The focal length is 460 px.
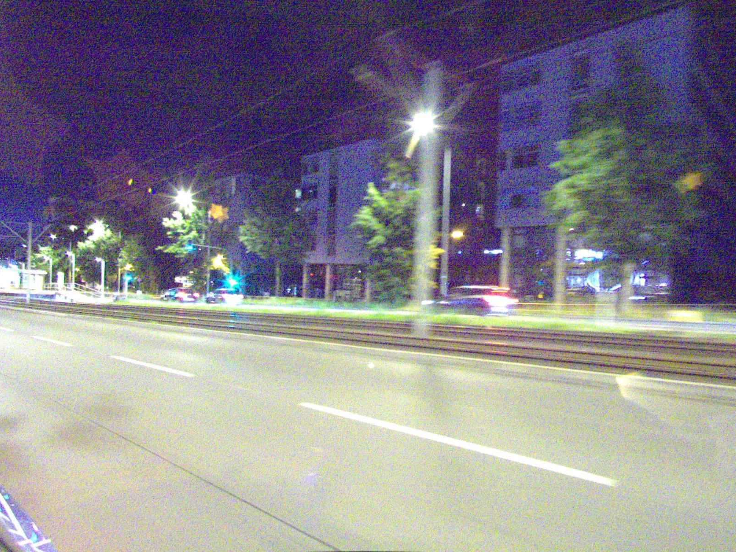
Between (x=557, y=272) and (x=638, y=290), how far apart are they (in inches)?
236

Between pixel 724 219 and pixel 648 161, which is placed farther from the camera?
pixel 724 219

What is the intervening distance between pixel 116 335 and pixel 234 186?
65.7 metres

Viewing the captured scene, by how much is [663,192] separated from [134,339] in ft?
74.3

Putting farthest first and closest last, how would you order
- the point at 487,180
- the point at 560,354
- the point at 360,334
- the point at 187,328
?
the point at 487,180 → the point at 187,328 → the point at 360,334 → the point at 560,354

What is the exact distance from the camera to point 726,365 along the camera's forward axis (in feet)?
23.8

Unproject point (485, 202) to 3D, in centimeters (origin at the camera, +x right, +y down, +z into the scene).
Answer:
(1785, -1090, 6986)

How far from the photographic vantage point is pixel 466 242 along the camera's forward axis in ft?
202

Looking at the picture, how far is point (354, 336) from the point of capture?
40.8 ft

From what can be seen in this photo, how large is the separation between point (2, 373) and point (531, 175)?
3810 cm

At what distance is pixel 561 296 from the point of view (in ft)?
122

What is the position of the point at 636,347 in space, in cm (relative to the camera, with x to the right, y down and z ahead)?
(579, 149, 988)

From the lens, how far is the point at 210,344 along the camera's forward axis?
1082 centimetres

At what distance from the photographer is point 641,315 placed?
22236 millimetres

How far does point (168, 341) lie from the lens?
11.6 meters

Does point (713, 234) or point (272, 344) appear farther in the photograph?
point (713, 234)

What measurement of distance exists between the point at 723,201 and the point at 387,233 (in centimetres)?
3325

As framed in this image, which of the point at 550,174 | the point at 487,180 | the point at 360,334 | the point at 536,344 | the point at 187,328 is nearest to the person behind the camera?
the point at 536,344

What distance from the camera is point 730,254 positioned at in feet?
148

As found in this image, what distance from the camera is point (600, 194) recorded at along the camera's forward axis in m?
21.8

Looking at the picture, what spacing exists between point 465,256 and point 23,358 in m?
56.5

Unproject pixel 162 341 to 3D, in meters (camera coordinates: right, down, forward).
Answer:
(-5.20, 1.61, 11.63)
